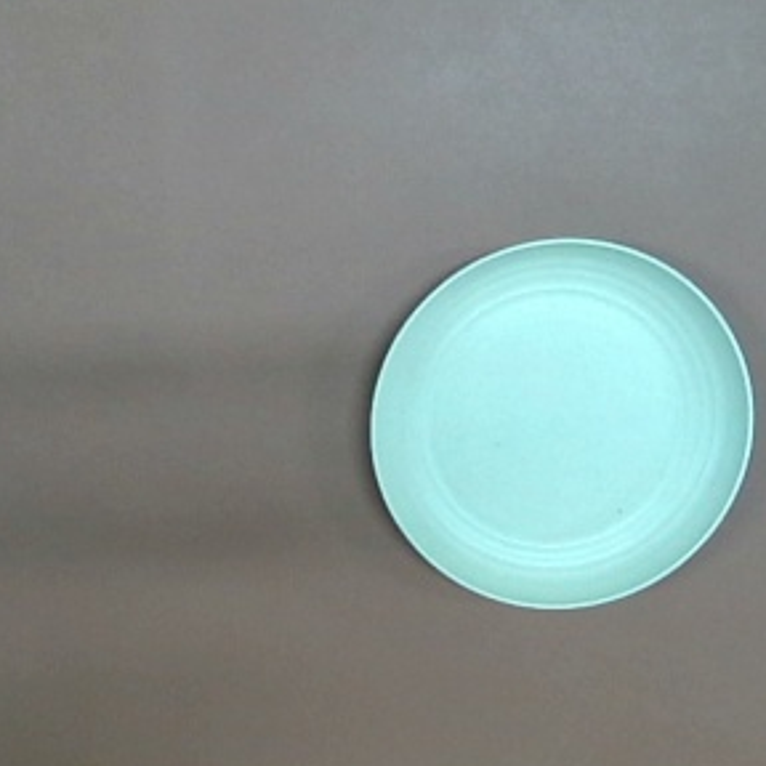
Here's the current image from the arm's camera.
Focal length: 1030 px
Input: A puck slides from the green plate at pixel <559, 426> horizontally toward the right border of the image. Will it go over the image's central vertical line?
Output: no
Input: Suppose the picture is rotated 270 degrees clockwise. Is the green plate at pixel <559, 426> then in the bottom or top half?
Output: top
